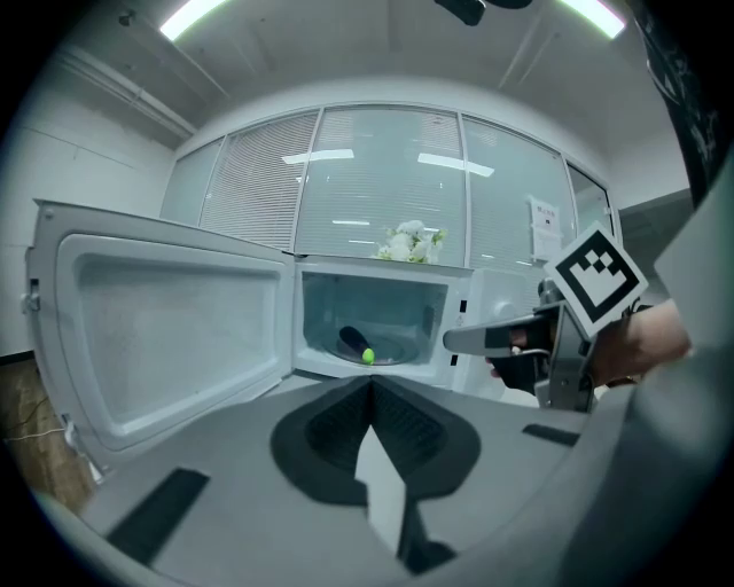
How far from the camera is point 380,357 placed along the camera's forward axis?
374 mm

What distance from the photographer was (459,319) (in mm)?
291

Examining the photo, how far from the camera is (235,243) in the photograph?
0.610 ft

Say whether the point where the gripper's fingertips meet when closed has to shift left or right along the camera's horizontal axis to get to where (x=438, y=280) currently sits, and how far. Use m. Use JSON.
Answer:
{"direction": "right", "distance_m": 0.116}

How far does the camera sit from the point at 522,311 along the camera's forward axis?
0.24m

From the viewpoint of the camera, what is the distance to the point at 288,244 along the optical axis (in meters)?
1.05

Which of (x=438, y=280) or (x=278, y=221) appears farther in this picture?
(x=278, y=221)

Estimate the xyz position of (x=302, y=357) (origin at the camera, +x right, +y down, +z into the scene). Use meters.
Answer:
(-0.137, 0.133, 0.333)

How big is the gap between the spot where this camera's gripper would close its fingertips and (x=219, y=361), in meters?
0.22

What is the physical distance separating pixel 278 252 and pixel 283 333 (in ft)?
0.48

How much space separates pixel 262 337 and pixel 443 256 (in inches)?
38.73

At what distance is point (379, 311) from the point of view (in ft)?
1.92

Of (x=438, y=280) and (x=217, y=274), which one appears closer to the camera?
(x=217, y=274)

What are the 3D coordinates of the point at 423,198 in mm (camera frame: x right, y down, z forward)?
(338, -579, 959)

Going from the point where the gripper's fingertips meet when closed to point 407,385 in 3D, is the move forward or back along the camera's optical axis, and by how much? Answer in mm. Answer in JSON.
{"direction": "back", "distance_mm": 19}

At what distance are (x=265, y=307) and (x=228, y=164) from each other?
183.4cm

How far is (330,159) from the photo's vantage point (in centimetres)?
100.8

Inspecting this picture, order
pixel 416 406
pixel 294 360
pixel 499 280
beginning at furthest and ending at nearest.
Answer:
pixel 294 360 → pixel 499 280 → pixel 416 406

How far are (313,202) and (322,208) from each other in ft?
0.27

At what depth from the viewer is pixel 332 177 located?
1010mm

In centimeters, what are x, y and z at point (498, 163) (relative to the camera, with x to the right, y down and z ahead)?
(93.5, -93.9, 89.7)

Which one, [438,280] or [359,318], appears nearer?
[438,280]

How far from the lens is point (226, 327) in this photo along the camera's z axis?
0.19 m

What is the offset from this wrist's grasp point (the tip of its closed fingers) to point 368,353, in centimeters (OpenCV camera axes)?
(-0.8, 6.5, 21.6)

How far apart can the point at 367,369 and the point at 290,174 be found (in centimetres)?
135.3

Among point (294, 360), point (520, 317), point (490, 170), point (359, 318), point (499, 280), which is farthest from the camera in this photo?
point (490, 170)

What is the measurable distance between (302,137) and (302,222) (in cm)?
76.7
